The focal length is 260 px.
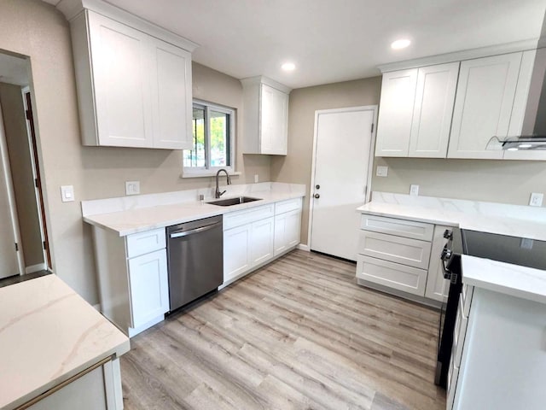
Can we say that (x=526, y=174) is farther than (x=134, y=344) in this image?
Yes

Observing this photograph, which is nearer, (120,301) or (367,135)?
(120,301)

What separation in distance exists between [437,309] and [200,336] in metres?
2.27

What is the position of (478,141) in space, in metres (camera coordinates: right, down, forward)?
(1.93, -0.60, 2.45)

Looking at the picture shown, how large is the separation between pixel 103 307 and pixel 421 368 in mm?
2594

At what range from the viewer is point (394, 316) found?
2439 mm

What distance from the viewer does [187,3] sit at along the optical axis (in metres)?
1.81

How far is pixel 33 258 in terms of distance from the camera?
3.07 m

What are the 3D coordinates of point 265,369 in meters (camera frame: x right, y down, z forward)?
(-0.05, 1.14, 1.80)

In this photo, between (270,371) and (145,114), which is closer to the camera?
(270,371)

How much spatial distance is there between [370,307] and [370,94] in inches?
98.8

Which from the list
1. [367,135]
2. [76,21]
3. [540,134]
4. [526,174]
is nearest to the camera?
[540,134]

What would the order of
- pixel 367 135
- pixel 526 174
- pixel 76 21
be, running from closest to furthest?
pixel 76 21, pixel 526 174, pixel 367 135

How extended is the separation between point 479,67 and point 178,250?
3.16m

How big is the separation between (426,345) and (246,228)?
1.96 meters

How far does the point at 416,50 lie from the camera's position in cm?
244

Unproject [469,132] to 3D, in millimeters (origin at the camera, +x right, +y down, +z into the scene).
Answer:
(1872, -686, 2475)

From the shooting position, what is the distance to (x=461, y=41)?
222 cm

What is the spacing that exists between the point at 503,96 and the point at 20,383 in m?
3.43

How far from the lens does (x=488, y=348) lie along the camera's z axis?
121 centimetres

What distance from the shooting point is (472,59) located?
2400mm

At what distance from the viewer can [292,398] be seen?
1.59 m

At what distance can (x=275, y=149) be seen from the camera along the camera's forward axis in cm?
376
